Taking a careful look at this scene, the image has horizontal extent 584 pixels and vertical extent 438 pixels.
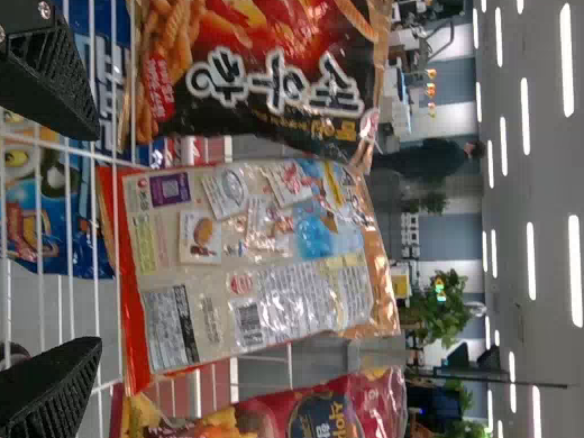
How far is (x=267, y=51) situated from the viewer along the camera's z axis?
0.332 m

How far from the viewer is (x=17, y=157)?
380mm

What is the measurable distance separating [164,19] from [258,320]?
0.242 m

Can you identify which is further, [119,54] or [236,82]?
[119,54]

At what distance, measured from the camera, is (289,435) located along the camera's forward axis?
1.095 feet

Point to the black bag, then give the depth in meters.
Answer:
(256, 54), 0.332 meters

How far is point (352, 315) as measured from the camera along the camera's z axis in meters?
0.344

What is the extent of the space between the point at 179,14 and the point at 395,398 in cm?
36.4

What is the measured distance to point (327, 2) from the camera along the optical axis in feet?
1.097

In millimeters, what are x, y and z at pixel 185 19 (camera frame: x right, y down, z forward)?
(-81, -152, 338)

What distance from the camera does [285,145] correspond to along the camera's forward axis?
14.02 inches

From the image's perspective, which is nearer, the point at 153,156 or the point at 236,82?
the point at 236,82

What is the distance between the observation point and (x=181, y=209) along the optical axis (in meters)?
0.326

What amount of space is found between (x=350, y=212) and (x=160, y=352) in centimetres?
18.3

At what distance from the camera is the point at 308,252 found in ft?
1.118

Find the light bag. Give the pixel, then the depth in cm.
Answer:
[256,262], 33.0 cm

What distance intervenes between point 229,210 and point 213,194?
17 mm

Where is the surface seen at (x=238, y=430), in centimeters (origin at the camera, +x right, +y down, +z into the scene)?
(-4.0, 15.7, 32.0)
